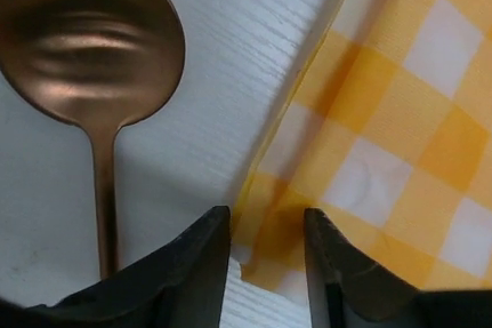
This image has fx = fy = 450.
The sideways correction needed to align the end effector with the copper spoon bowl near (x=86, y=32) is 1.8 inches left.
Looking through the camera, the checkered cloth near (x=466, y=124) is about 6.4 inches away.
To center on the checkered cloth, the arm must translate right.
